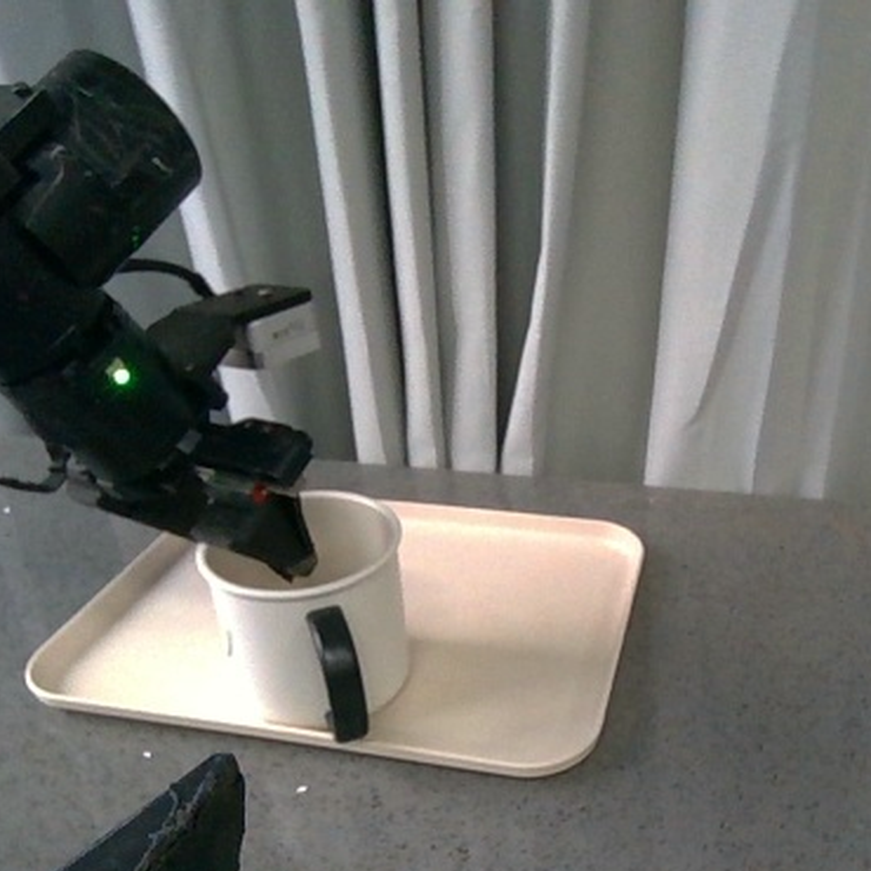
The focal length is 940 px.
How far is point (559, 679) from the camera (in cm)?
49.1
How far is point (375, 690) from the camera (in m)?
0.46
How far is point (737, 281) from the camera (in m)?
0.56
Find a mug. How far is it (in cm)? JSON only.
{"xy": [316, 641], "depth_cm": 40.8}
